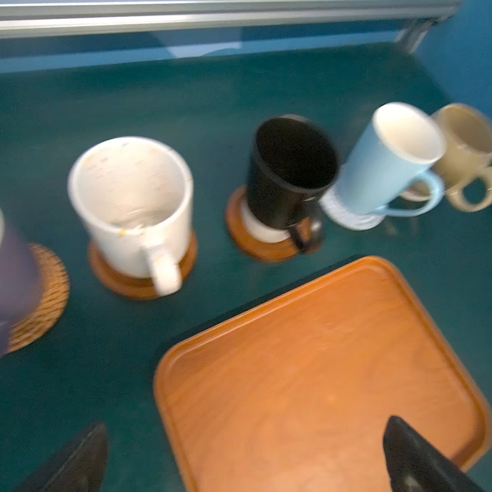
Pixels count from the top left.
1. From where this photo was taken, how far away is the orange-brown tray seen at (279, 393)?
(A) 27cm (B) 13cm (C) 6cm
(A)
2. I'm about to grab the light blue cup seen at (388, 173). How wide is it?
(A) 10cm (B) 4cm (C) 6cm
(A)
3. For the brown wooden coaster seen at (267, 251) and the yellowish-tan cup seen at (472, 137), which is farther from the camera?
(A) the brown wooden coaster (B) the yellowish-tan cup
(B)
